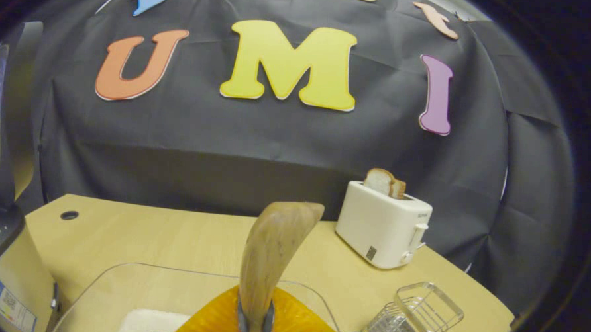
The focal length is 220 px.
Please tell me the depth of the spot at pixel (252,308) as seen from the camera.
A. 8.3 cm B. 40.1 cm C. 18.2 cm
A
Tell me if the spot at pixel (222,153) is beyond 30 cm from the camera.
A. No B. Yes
B
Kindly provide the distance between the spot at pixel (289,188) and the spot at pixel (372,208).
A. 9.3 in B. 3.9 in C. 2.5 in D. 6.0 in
A
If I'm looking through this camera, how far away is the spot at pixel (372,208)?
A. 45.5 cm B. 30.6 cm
A
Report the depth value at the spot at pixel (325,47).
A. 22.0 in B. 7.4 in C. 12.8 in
A
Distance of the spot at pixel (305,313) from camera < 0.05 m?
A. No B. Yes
A
